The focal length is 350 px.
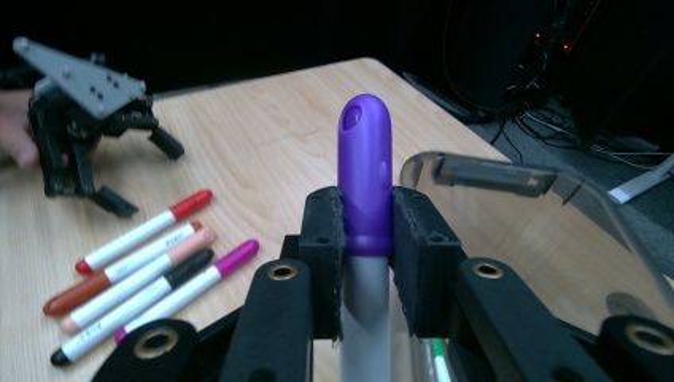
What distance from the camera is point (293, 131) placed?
48.1 centimetres

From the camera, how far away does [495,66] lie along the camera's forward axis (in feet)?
5.010

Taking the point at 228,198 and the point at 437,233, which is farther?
the point at 228,198

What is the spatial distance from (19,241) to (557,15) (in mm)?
2044

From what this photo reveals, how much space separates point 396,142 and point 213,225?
0.272 metres

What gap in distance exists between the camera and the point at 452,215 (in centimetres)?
31.4

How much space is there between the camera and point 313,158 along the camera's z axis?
1.470ft

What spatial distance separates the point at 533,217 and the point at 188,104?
458 mm

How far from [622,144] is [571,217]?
194.9cm

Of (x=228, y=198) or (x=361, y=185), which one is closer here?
(x=361, y=185)

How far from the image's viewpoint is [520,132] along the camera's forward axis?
1741mm

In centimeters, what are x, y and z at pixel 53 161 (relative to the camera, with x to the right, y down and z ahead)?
(-24.8, -2.6, 30.0)

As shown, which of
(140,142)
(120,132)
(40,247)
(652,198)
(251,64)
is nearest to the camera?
(40,247)

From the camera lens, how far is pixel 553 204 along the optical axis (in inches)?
11.34

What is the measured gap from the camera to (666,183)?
1.581 meters

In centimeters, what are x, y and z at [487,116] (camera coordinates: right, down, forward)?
(76.3, -37.5, 174.2)

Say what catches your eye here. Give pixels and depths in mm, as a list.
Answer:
- purple marker (364,171): 106 mm

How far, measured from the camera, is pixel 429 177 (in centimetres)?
28.3
